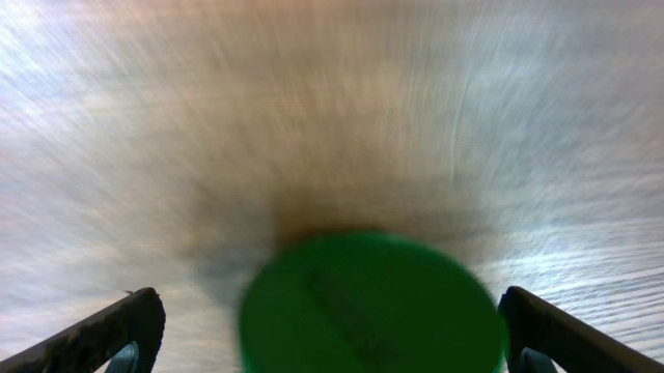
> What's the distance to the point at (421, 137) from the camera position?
109 mm
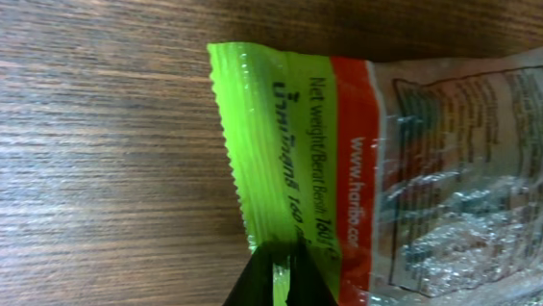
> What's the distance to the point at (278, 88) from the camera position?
67 mm
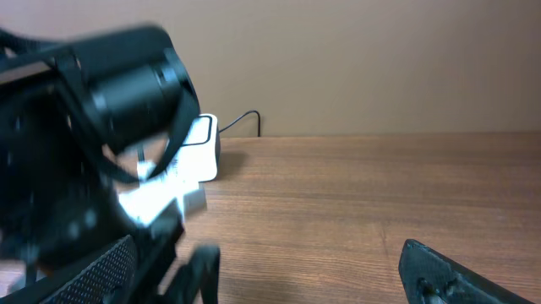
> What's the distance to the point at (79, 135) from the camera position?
129 mm
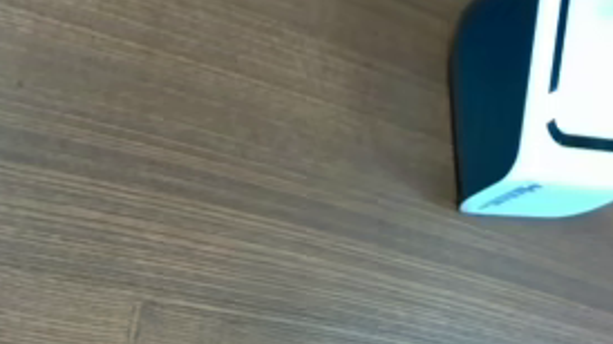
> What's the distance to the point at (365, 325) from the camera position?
353 mm
